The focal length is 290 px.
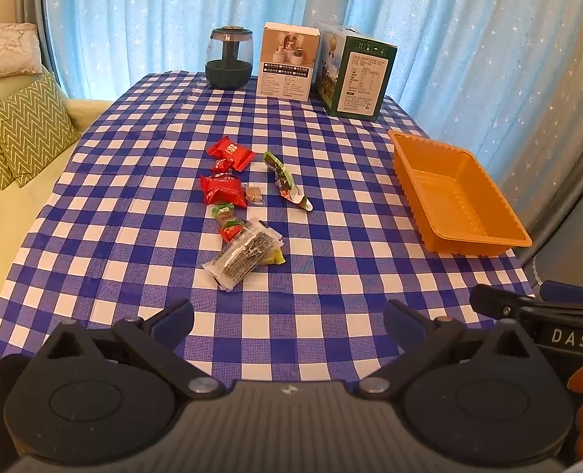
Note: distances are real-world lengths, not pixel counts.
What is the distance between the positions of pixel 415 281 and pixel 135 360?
355 millimetres

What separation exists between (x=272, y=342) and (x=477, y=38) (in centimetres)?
104.8

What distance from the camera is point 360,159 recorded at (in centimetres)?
53.3

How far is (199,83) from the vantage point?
27.19 inches

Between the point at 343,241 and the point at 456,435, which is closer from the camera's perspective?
the point at 456,435

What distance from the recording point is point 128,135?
47.9 cm

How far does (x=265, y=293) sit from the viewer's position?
12.47 inches

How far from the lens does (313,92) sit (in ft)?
2.42

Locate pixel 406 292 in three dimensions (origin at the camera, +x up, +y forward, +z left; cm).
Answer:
(-7.2, 34.4, -14.5)

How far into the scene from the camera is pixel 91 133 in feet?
1.54

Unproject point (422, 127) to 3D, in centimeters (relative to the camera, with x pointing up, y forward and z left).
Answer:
(40.4, 95.6, -48.8)

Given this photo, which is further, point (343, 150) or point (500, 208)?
point (343, 150)

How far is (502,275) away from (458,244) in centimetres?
12.4

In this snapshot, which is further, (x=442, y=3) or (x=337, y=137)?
(x=442, y=3)

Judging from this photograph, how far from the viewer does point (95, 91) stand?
1.02 meters

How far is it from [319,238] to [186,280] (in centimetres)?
17.9

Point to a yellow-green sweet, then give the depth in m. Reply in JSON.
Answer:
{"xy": [276, 259], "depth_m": 0.341}

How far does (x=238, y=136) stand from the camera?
20.40 inches
